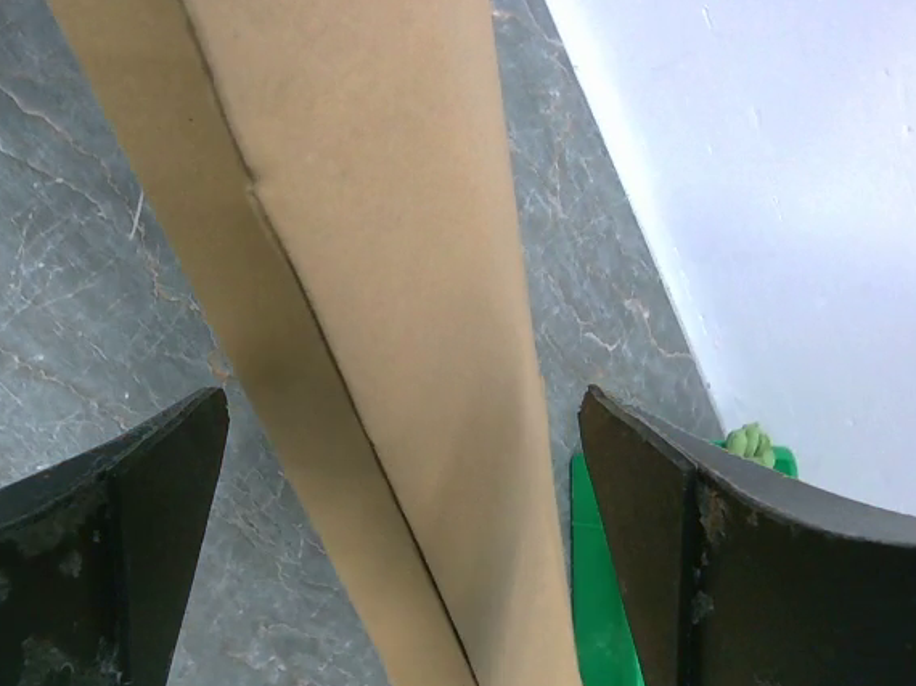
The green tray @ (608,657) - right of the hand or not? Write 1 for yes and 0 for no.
1
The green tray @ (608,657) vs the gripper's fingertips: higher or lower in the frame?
lower
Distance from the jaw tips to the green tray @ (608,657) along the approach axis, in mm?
about 8 millimetres
